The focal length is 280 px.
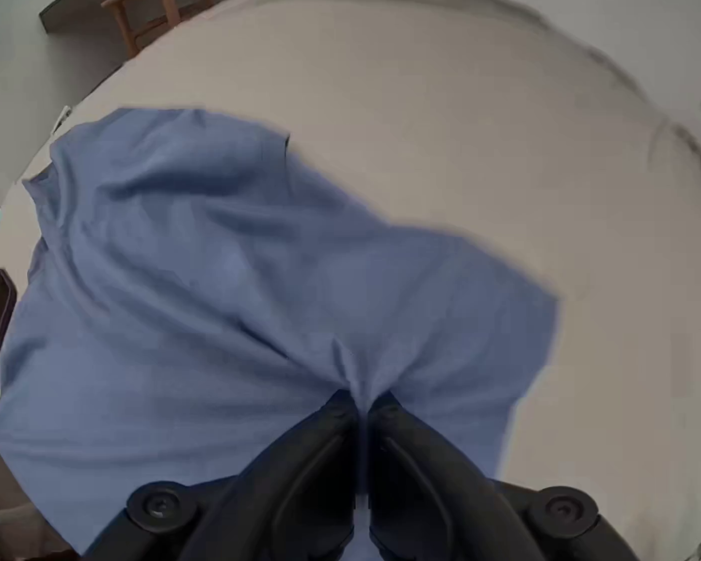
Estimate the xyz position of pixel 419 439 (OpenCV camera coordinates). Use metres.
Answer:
(0.020, 0.049, 0.077)

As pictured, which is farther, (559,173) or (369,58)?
(369,58)

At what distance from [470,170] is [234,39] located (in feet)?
1.30

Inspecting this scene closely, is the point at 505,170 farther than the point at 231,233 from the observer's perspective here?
Yes

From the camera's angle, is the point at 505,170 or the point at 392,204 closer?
the point at 392,204

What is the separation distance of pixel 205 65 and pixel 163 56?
0.12m

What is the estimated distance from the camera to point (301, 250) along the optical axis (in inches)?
7.53

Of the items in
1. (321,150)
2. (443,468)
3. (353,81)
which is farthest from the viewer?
(353,81)

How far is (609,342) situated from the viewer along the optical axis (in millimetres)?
186

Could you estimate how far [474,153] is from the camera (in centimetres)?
24.2

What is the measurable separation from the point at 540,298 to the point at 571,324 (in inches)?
1.75

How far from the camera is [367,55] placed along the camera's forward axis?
0.964 ft

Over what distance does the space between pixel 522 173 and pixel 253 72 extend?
32.6cm

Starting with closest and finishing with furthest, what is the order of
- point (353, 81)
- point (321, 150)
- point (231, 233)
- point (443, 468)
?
point (443, 468) → point (231, 233) → point (321, 150) → point (353, 81)

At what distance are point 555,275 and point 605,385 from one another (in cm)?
11.4

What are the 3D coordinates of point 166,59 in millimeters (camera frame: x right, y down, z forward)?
(-288, -332, 288)

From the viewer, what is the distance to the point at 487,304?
181 millimetres

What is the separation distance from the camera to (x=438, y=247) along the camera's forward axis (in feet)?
0.64

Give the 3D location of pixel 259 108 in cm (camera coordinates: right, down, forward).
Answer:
(-9.4, -17.1, 24.4)

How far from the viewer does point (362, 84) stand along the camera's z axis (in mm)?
267

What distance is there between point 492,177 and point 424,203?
0.275 feet

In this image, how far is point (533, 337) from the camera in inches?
6.90

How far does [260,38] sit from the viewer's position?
30.5cm
